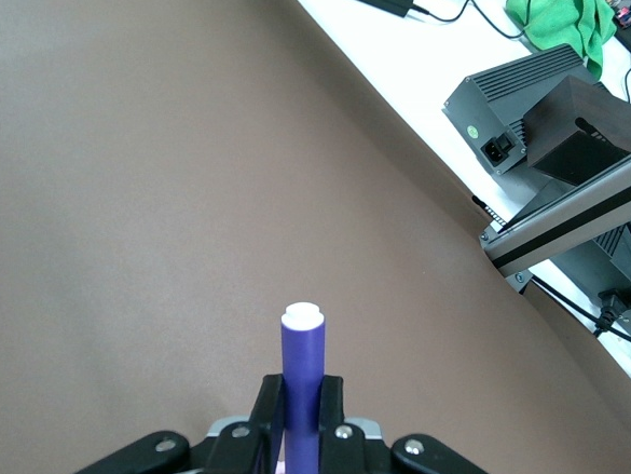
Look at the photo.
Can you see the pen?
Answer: yes
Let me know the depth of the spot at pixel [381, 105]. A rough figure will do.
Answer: 0.49m
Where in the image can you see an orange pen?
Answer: orange pen not visible
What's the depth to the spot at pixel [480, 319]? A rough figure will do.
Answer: 0.41m
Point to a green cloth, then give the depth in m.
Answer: [562, 12], 0.64m
